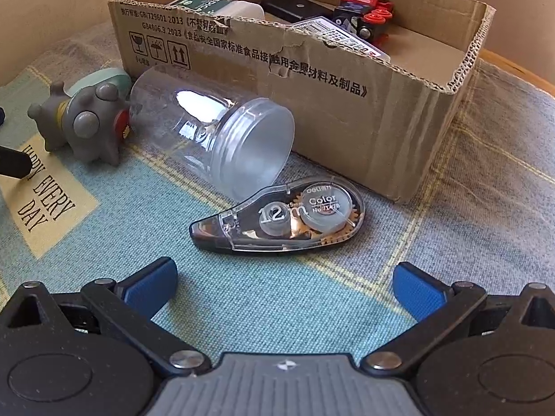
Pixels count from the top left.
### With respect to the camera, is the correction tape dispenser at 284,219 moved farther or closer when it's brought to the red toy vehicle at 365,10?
Farther.

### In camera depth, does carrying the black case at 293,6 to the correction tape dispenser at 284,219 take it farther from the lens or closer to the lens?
Closer.

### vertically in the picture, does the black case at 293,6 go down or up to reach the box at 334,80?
Down.

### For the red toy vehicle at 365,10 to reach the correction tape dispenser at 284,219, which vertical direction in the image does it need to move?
Down.

